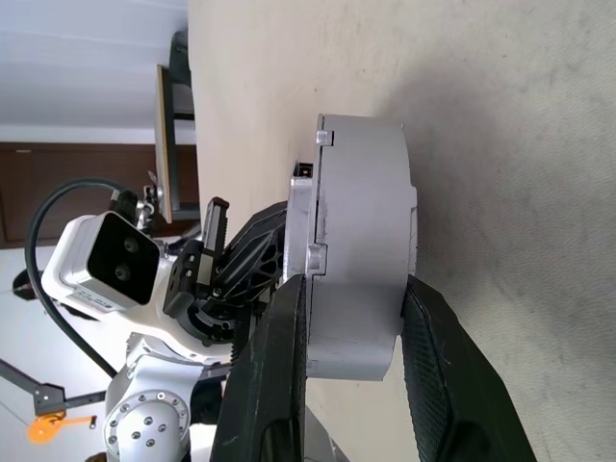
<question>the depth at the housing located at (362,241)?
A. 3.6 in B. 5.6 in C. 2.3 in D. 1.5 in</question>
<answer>A</answer>
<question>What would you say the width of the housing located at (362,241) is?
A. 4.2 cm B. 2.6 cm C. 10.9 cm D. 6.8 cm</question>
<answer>B</answer>
